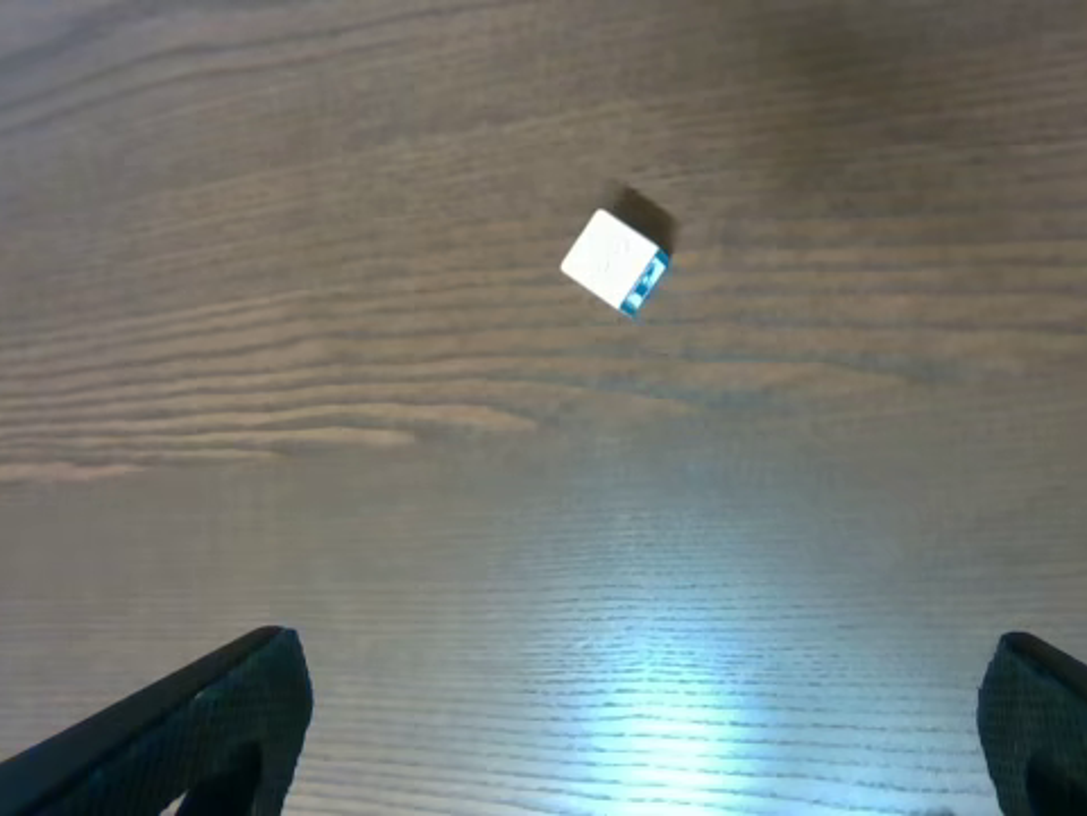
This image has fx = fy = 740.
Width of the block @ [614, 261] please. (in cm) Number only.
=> 4
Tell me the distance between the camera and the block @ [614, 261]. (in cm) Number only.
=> 30
